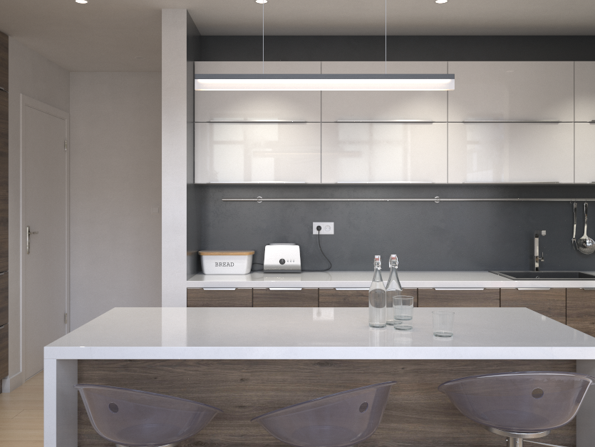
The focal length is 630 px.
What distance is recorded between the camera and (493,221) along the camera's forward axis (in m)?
4.44

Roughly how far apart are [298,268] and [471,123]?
1.48 m

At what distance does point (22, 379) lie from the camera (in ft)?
15.3

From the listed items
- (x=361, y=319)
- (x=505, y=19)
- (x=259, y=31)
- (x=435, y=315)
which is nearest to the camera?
(x=435, y=315)

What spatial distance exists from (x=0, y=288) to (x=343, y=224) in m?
2.39

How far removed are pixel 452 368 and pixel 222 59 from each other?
2.92 meters

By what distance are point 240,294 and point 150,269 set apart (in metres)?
2.04

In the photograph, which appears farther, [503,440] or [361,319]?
[361,319]

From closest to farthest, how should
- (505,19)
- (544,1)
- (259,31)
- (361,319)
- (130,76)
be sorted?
(361,319) → (544,1) → (505,19) → (259,31) → (130,76)

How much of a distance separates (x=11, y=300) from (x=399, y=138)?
9.60ft

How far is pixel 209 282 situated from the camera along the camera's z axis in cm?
384

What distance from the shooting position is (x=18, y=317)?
181 inches

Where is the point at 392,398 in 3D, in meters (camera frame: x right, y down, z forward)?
(0.33, 0.62, 2.25)

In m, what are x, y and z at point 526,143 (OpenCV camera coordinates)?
(1.49, -0.52, 4.10)

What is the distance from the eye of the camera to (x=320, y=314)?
2662mm

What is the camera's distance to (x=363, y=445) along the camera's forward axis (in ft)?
7.39

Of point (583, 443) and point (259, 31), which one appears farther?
point (259, 31)

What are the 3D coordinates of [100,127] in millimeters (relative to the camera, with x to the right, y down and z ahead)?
(-1759, -851, 5603)

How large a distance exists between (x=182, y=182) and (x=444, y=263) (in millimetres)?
1906

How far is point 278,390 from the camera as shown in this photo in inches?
88.4

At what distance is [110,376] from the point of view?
2.24 metres

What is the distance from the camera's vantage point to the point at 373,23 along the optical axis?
4103mm

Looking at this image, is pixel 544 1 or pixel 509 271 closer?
pixel 544 1
